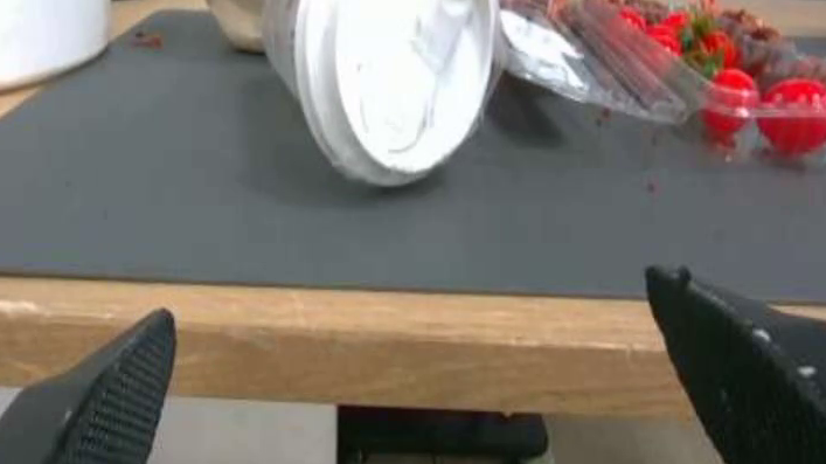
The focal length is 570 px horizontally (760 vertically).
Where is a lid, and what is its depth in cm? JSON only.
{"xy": [396, 14], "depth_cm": 21.6}
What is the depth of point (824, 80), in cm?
30.9
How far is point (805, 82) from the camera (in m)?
0.28
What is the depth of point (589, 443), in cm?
130.2
